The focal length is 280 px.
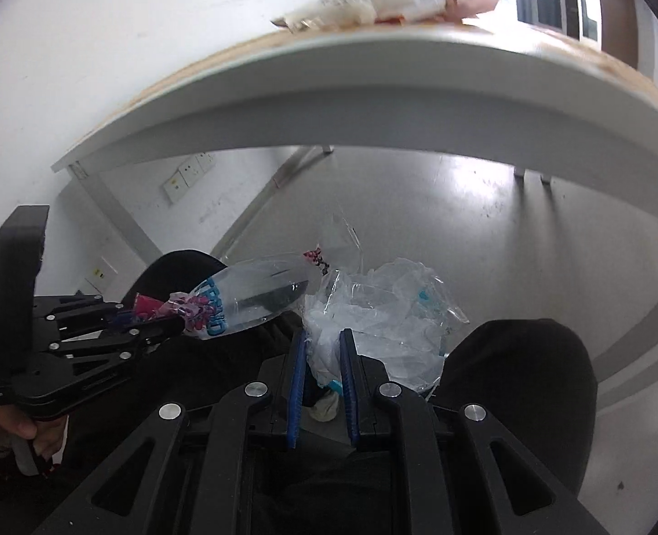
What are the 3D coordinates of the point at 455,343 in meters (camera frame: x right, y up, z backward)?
(0.354, -0.212, -0.703)

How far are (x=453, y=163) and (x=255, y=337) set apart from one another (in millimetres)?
1248

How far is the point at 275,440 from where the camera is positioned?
0.065 metres

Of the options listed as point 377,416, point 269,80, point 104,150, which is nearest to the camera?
point 377,416

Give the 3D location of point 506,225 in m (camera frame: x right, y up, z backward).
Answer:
(0.685, 0.163, -0.911)

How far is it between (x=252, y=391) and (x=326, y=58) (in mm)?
134

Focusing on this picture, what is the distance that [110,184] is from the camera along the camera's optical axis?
594mm

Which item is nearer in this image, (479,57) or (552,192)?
(479,57)

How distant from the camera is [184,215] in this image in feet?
2.897

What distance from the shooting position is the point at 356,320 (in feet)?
0.462

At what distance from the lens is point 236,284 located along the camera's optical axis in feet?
0.710

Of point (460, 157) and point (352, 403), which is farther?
point (460, 157)

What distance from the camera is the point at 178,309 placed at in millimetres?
191

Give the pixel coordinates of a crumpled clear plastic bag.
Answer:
(387, 318)

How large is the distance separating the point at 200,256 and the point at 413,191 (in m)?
0.978

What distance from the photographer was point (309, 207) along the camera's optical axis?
1187 millimetres

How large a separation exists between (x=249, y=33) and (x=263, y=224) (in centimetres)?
87.4

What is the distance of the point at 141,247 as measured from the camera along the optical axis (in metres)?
0.608
